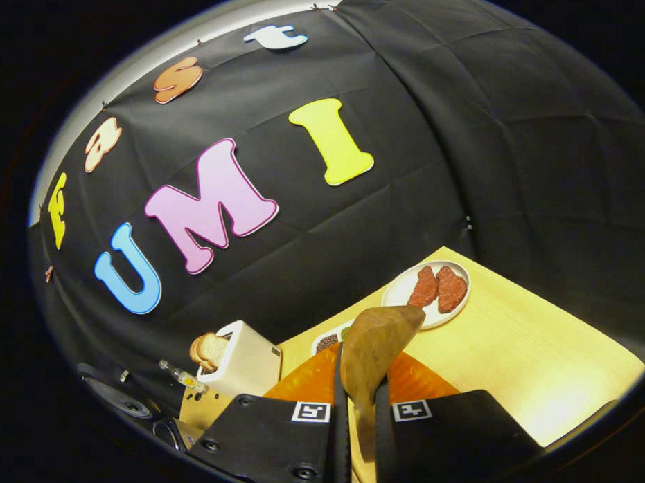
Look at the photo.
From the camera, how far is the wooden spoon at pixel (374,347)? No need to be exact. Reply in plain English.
Roughly 9 cm.
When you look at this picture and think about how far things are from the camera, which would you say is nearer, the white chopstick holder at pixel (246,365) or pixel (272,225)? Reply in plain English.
It looks like the white chopstick holder at pixel (246,365) is nearer.
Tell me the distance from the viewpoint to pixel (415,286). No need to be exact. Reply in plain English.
Estimated at 47 cm.
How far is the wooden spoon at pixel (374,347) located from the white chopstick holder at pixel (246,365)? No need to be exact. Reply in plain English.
Looks like 44 cm.
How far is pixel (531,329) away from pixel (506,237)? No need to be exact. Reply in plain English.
Around 57 cm, point to point.
